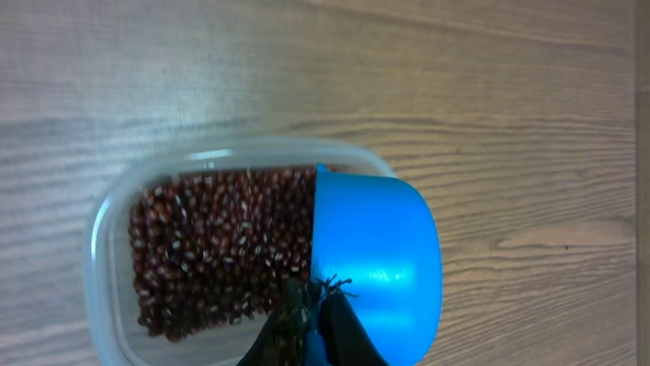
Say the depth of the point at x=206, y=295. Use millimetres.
approx. 184 mm
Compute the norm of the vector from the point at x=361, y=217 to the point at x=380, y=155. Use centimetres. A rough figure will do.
approx. 17 cm
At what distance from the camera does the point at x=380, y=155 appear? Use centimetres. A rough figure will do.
approx. 27 cm
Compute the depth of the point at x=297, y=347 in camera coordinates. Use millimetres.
approx. 61 mm
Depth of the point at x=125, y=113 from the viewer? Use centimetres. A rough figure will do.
approx. 20 cm
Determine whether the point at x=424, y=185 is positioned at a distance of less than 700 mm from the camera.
yes
